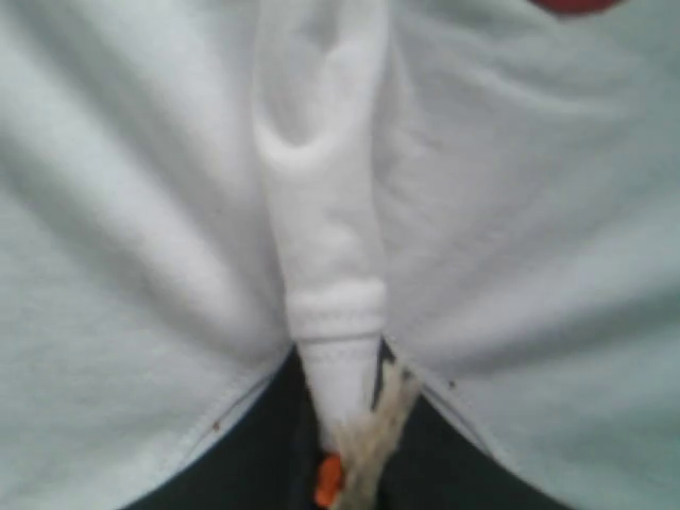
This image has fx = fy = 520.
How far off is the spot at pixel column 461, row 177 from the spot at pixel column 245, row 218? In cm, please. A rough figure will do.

5 cm

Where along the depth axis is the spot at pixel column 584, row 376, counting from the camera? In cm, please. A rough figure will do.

12 cm

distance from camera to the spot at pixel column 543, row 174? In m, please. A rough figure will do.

0.11 m

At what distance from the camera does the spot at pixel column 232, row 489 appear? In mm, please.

61 mm

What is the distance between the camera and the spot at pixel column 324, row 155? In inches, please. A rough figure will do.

4 in

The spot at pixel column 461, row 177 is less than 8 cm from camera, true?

no

